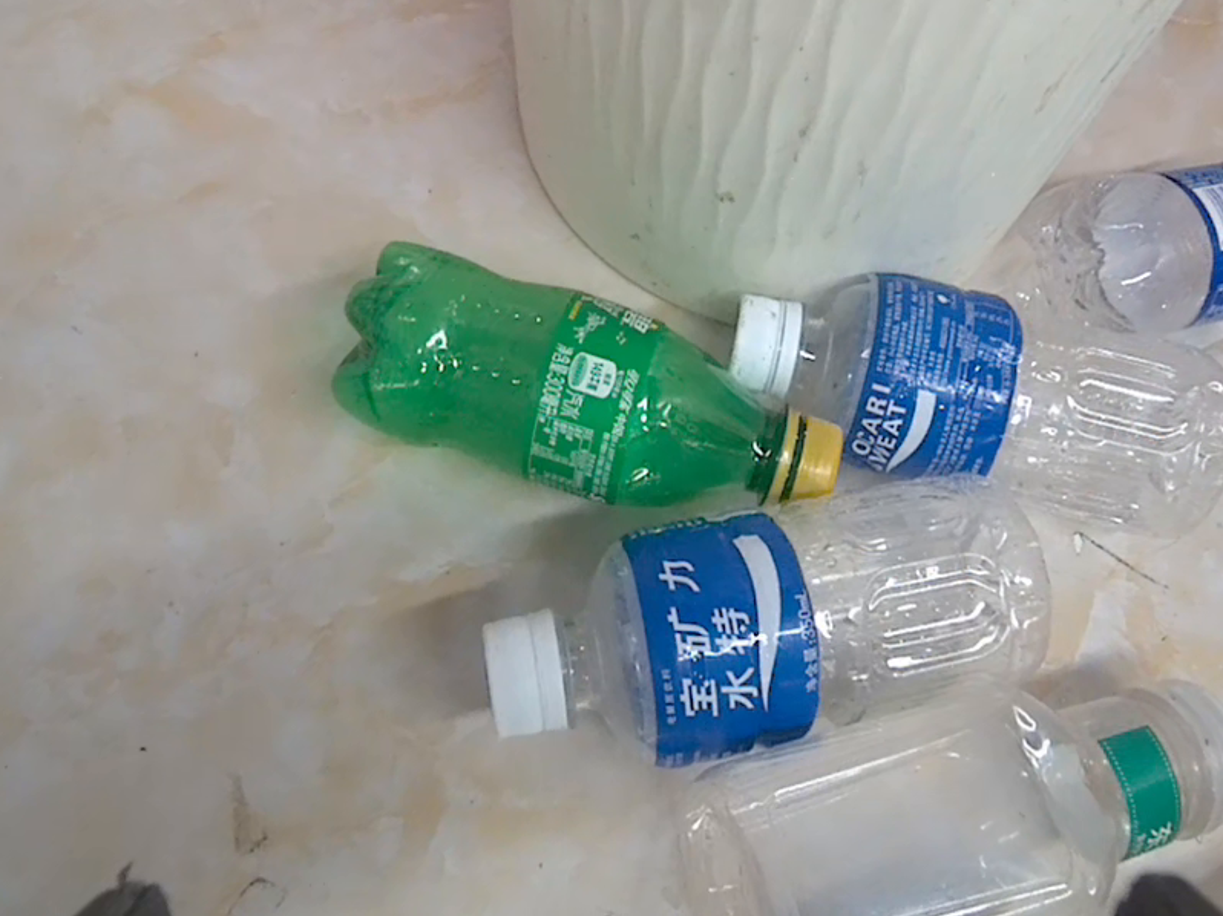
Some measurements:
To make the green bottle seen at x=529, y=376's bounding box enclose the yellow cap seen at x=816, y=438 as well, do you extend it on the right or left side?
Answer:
right
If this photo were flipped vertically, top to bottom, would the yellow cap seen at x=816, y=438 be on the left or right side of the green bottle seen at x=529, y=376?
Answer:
right
